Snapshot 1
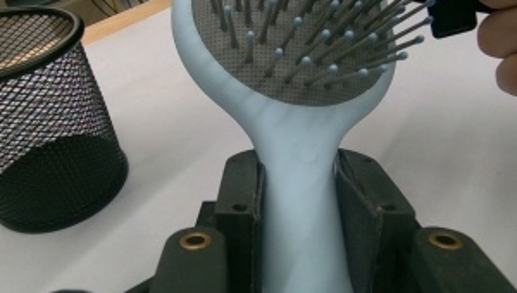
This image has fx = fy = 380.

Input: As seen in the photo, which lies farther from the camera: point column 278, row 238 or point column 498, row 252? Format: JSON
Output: {"value": "point column 498, row 252"}
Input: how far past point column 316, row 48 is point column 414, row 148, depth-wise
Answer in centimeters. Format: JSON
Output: {"value_cm": 15.2}
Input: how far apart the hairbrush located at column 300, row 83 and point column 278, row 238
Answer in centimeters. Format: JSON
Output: {"value_cm": 3.9}
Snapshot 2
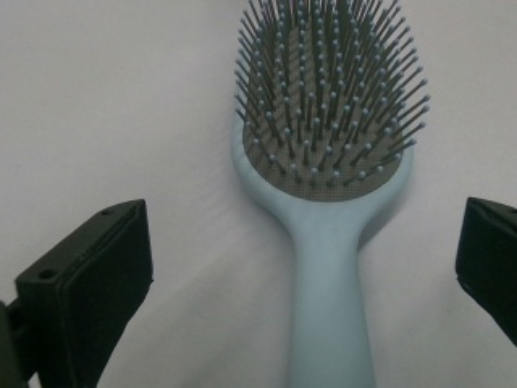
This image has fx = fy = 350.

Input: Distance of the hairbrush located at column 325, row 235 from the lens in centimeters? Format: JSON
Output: {"value_cm": 11.4}
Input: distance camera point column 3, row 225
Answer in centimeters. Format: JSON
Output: {"value_cm": 14.2}
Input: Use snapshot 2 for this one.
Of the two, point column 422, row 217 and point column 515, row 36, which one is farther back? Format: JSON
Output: {"value": "point column 515, row 36"}
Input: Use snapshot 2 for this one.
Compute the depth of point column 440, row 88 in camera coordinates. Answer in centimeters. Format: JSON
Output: {"value_cm": 16.8}
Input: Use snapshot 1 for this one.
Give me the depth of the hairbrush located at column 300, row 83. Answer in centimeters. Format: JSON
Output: {"value_cm": 9.6}
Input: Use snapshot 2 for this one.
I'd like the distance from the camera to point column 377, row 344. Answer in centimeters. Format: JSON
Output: {"value_cm": 11.5}
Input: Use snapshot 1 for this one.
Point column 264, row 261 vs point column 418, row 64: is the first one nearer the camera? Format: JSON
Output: {"value": true}
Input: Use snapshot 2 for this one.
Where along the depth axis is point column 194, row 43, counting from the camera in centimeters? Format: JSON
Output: {"value_cm": 19.1}
